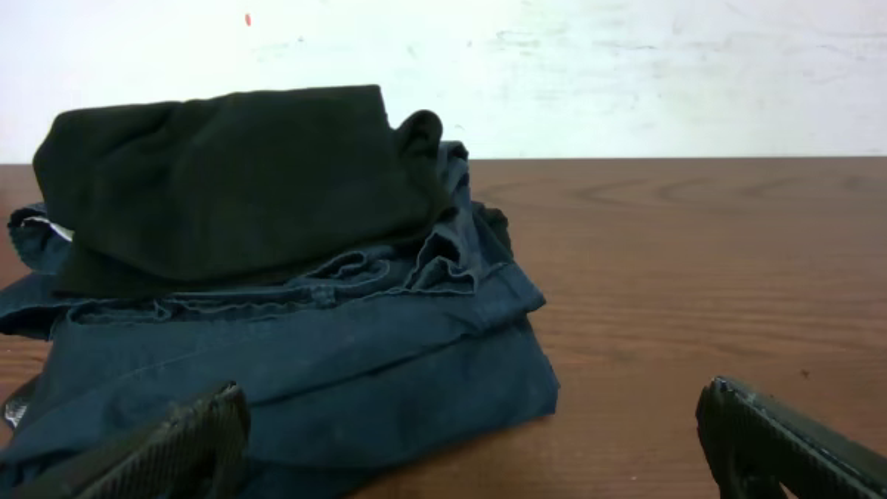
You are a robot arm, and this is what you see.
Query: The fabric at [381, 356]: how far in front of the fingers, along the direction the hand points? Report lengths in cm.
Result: 10.9 centimeters
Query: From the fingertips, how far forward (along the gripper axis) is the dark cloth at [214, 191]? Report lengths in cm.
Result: 17.3 centimeters
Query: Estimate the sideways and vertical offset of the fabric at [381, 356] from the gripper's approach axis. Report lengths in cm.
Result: 4.5 centimeters to the left and 8.1 centimeters down
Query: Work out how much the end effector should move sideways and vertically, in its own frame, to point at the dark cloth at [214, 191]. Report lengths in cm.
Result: 14.3 centimeters to the left and 2.1 centimeters down
